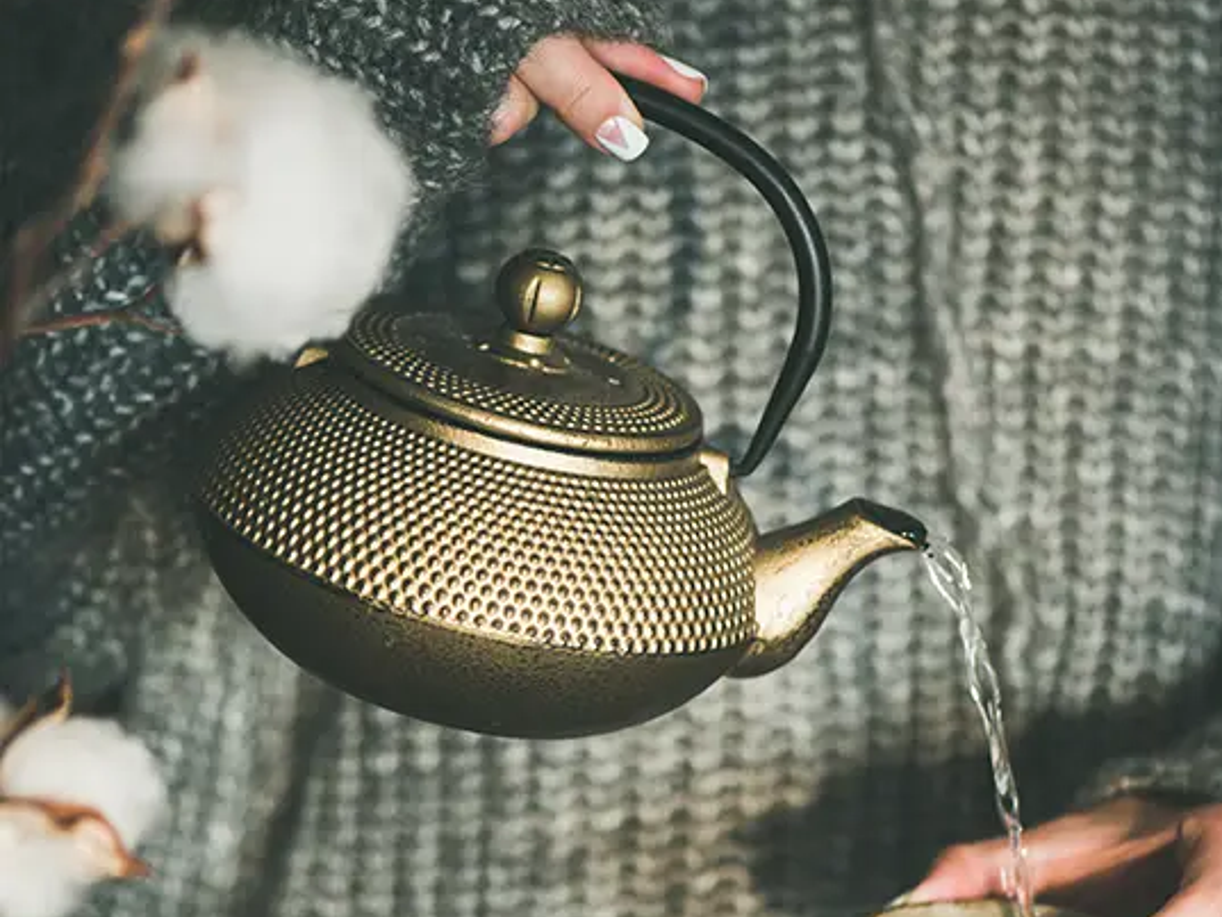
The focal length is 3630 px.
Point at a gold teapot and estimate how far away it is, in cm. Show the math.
Location: (526, 508)
Edges: (205, 542), (909, 515)
Apparent size = √((909 - 205)² + (542 - 515)²) = 705 px
Actual size ≈ 17.8 cm
Distance from the camera = focal length · actual size / apparent size = 3630 · 17.8 / 705 = 91.7 cm
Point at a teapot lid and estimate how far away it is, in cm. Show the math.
Location: (526, 372)
Edges: (353, 326), (699, 417)
Apparent size = √((699 - 353)² + (417 - 326)²) = 358 px
Actual size ≈ 9.2 cm
Distance from the camera = focal length · actual size / apparent size = 3630 · 9.2 / 358 = 93.3 cm
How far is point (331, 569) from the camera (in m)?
0.90
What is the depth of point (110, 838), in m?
0.83
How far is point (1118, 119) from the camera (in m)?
1.24
